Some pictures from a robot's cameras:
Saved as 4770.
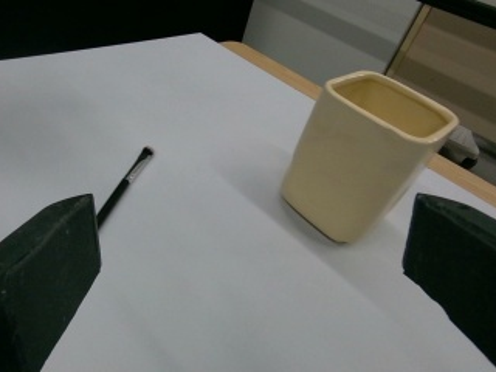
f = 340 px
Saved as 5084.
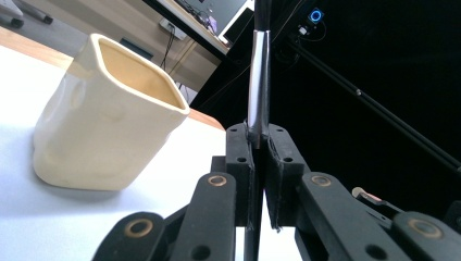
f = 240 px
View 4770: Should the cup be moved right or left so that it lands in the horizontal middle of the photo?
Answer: left
